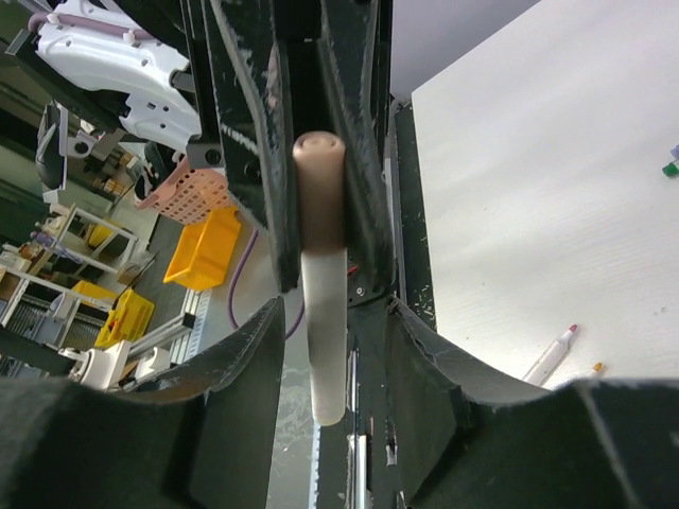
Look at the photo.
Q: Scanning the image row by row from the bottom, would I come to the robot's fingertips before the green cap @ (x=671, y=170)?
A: Yes.
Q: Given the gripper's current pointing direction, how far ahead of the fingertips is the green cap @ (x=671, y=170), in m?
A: Something like 0.186 metres.
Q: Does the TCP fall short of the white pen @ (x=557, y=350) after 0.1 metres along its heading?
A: No.
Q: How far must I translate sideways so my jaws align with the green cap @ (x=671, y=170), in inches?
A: For the green cap @ (x=671, y=170): 10.9 inches right.
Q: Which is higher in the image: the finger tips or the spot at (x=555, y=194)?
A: The spot at (x=555, y=194) is higher in the image.
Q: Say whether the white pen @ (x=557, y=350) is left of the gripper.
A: No.
